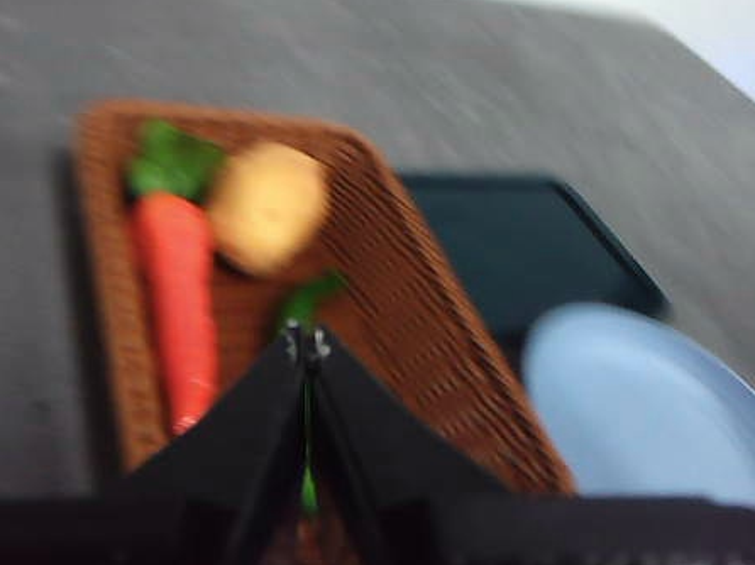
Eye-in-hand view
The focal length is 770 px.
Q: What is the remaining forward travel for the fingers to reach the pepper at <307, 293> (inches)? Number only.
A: 10.7
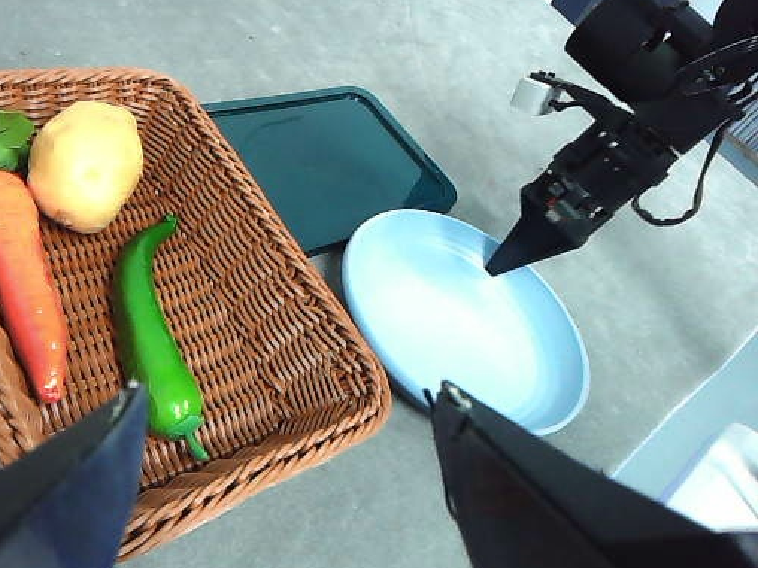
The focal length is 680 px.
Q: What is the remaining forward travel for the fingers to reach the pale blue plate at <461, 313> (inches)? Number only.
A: 14.3
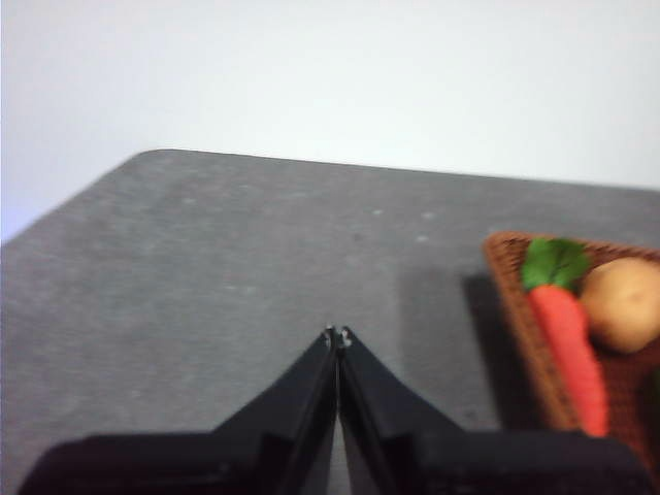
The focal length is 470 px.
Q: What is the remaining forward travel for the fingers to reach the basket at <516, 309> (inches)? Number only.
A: 6.1
